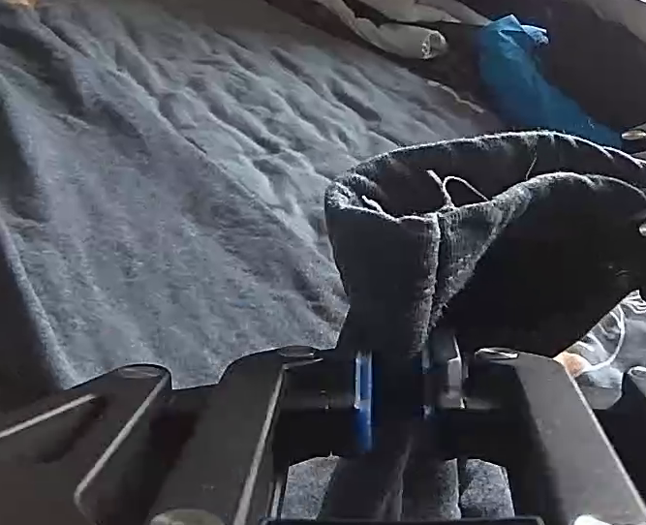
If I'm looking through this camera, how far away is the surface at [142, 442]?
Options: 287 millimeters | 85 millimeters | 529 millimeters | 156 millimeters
85 millimeters

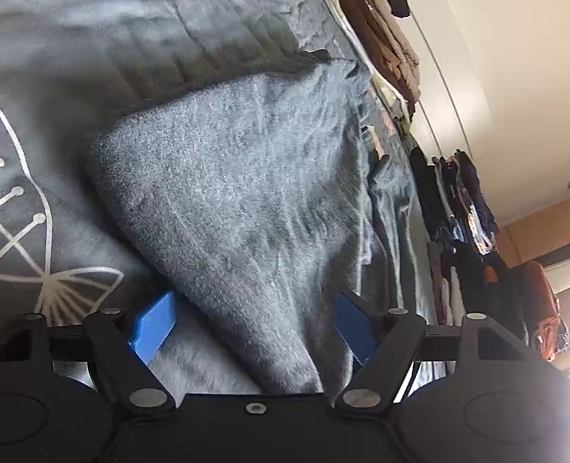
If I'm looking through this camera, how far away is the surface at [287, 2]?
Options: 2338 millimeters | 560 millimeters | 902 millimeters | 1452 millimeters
560 millimeters

